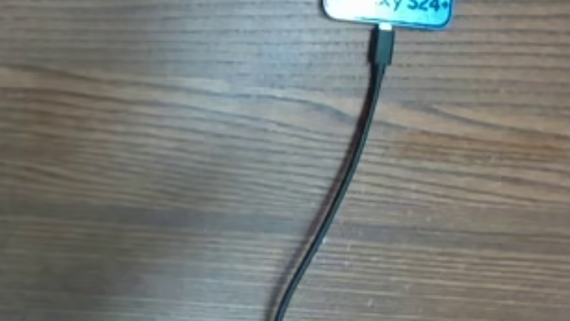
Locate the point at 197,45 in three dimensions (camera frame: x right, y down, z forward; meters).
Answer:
(-0.048, -0.063, 0.325)

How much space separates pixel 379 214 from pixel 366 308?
57mm

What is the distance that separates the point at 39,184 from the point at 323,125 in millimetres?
158

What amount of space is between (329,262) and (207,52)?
139 mm

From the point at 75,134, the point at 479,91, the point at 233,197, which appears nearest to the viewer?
the point at 75,134

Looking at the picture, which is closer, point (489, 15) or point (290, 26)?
point (290, 26)

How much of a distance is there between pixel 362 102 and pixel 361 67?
20 mm

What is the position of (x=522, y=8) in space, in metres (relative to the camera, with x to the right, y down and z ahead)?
(0.141, -0.091, 0.360)

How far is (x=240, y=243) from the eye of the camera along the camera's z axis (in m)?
0.343

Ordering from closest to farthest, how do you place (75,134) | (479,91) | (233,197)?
(75,134), (233,197), (479,91)

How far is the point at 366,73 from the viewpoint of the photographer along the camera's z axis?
34.5 centimetres

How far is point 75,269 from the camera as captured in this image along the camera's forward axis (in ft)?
1.071

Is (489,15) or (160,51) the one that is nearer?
(160,51)

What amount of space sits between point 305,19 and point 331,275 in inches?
5.83

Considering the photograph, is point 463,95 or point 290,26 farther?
point 463,95

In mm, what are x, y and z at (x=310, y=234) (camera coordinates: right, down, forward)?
(15, 43, 351)

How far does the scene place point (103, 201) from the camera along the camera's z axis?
325 millimetres

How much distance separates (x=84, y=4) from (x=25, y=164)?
0.090m

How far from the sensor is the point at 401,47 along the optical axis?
348 millimetres

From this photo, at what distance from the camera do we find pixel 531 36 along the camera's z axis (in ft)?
1.193

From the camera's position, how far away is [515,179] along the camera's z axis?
1.223 ft

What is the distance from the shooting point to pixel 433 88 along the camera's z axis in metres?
0.355

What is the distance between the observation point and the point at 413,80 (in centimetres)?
35.2
